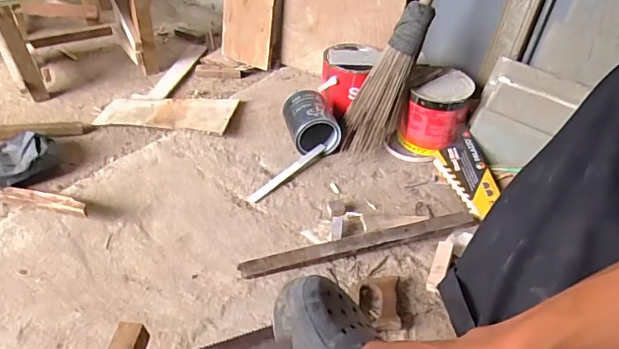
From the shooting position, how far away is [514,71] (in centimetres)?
105.5

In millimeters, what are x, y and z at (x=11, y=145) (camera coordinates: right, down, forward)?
(-686, -68, 1088)

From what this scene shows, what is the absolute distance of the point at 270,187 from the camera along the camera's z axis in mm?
1011

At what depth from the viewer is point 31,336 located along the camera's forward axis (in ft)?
2.38

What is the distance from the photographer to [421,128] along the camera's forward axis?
3.606ft

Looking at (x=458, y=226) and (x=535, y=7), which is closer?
(x=458, y=226)

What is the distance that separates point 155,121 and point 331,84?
442mm

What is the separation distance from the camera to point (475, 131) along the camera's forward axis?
1.07m

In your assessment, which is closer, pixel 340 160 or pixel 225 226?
pixel 225 226

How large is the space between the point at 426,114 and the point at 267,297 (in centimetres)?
54.6

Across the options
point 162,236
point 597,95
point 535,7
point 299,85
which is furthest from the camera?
point 299,85

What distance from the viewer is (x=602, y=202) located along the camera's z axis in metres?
0.41

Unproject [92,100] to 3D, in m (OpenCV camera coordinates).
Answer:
(-0.583, -0.200, 1.272)

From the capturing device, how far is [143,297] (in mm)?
791

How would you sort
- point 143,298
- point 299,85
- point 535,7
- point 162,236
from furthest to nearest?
point 299,85, point 535,7, point 162,236, point 143,298

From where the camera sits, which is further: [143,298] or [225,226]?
[225,226]

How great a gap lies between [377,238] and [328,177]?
0.24m

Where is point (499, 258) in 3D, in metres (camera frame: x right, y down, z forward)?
(0.188, 0.082, 0.467)

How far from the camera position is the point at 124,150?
1131mm

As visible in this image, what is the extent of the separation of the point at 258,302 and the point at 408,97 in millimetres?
575

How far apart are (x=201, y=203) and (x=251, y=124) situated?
0.970 feet

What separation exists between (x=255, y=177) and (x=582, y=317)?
0.78 metres

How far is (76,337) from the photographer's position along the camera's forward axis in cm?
72.7
